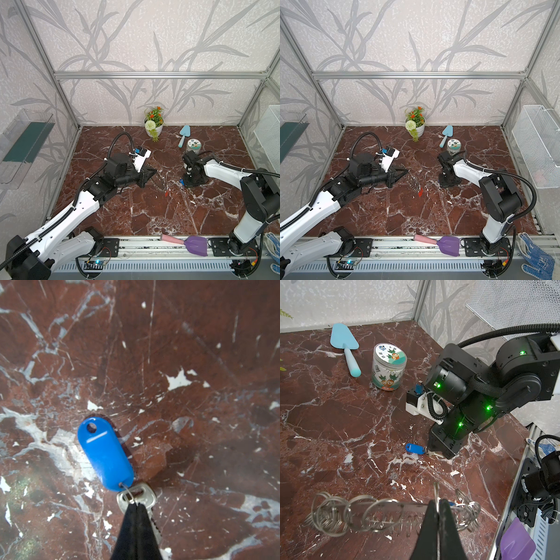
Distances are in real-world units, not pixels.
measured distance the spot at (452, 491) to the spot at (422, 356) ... 47.1cm
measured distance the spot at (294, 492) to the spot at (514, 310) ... 75.3cm
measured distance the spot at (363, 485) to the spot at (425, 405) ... 18.7cm
